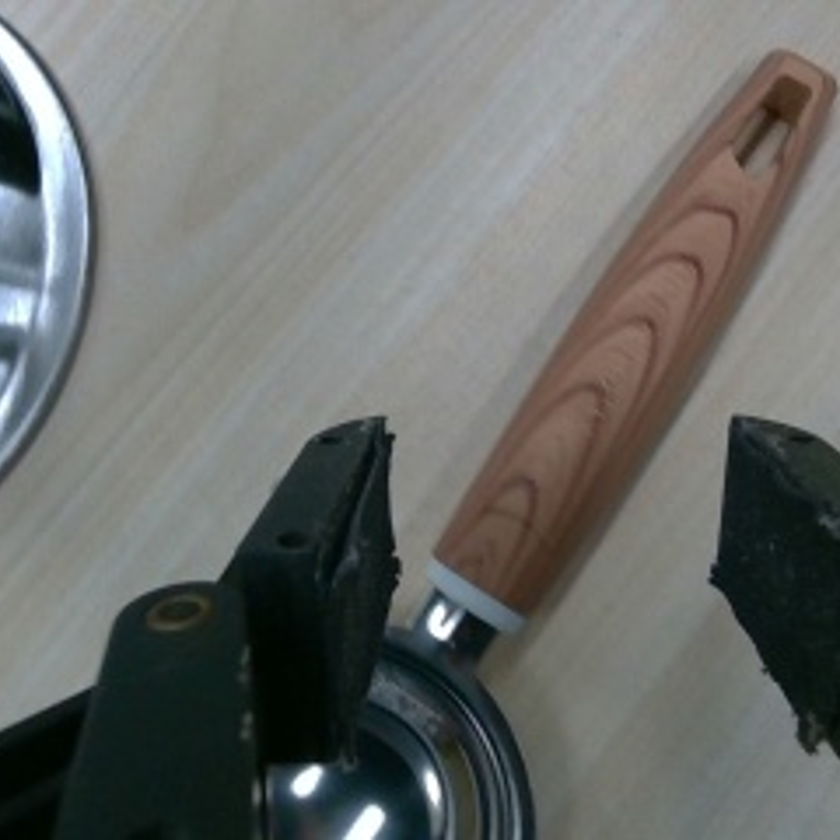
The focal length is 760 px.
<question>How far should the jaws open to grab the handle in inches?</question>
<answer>The handle: about 1.0 inches.</answer>
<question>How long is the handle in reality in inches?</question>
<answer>around 4.8 inches</answer>
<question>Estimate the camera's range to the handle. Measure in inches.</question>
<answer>5.4 inches.</answer>
